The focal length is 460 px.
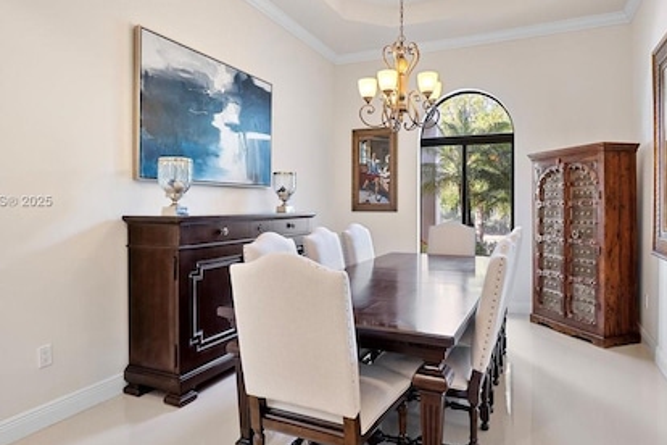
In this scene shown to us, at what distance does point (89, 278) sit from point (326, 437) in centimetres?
180

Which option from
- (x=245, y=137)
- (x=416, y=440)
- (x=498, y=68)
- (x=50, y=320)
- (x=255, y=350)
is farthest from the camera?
(x=498, y=68)

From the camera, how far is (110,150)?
286 centimetres

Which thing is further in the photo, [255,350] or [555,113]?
[555,113]

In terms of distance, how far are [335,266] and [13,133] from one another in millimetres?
1924

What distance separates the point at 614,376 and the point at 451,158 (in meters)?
2.90

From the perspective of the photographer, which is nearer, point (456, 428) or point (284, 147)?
point (456, 428)

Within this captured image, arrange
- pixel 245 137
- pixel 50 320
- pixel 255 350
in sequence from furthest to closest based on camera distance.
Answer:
pixel 245 137
pixel 50 320
pixel 255 350

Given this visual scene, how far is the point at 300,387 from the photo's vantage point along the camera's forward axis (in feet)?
5.45

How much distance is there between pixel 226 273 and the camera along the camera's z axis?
315 centimetres

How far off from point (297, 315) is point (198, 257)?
149cm

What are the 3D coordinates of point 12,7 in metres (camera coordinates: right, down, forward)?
(-1.58, -1.07, 2.31)

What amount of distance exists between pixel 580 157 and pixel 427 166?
72.1 inches

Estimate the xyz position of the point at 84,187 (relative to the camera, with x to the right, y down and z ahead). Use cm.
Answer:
(-142, -20, 271)

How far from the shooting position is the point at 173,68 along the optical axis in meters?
3.20

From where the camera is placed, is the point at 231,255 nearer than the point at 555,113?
Yes

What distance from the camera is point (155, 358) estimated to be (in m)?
2.88

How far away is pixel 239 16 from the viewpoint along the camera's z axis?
3.91 meters

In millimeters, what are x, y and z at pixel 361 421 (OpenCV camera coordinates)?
(104, 695, 1637)

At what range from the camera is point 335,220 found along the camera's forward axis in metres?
5.66

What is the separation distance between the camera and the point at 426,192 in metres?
5.39

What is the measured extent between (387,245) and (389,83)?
291 centimetres

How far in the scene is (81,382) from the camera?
2.73m
